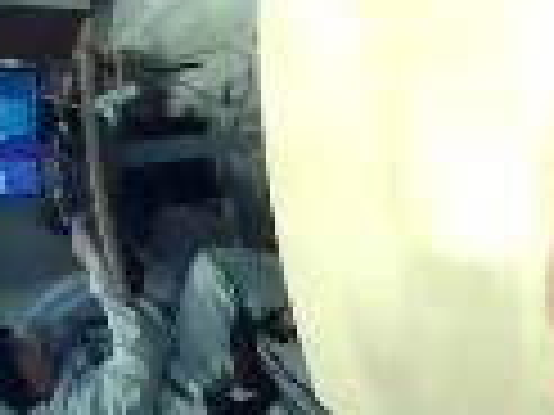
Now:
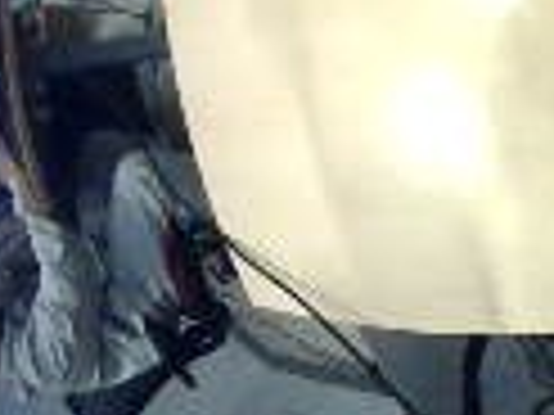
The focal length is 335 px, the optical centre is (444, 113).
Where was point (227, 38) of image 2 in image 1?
[347, 316]
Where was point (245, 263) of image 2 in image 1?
out of view
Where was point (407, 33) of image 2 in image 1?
[503, 376]
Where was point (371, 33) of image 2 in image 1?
[475, 367]
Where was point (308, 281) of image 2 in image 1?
out of view
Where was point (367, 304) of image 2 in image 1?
out of view
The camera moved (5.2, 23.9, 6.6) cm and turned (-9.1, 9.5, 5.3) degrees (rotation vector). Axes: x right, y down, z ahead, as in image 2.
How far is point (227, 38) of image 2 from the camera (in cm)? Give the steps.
Match in image 1: (347, 316)
Lens distortion: too large to triangulate
Depth by eye ≈ 25.7 cm
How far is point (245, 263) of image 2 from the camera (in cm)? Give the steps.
Match in image 1: out of view, so can't triangulate
Depth by eye ≈ 31.4 cm
